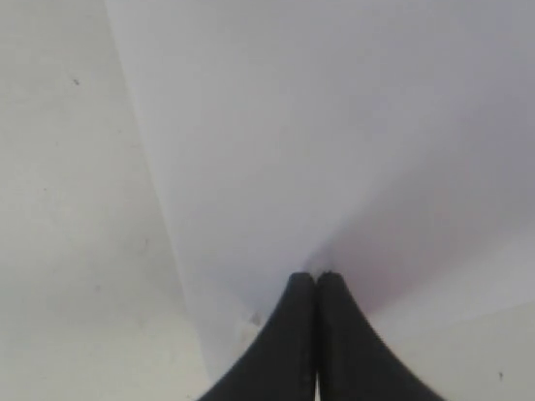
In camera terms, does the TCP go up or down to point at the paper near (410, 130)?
up
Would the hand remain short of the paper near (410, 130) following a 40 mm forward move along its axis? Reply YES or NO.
NO
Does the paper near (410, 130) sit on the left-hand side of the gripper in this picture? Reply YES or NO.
NO
